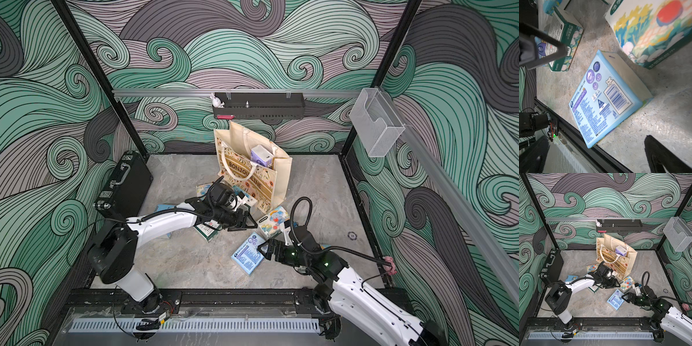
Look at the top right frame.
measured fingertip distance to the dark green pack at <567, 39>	22.9 cm
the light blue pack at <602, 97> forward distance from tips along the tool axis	5.7 cm
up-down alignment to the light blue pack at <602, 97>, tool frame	1.0 cm up
